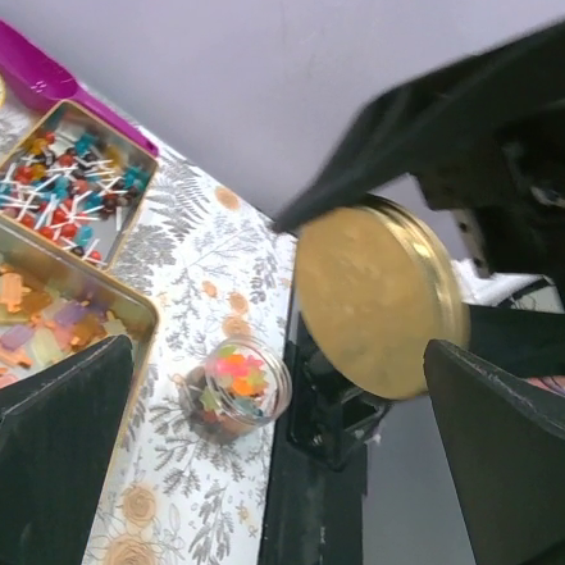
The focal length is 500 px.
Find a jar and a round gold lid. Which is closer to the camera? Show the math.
Jar: pixel (238, 391), depth ≈ 43.7 cm
Round gold lid: pixel (376, 283), depth ≈ 18.3 cm
Depths: 18.3 < 43.7
Closer: round gold lid
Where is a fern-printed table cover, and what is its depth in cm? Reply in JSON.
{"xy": [177, 527], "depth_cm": 38.7}
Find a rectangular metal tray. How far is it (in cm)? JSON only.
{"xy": [68, 119], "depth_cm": 52.5}
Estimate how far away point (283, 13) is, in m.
0.59
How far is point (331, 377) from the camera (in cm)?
56.1
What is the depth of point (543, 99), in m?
0.15
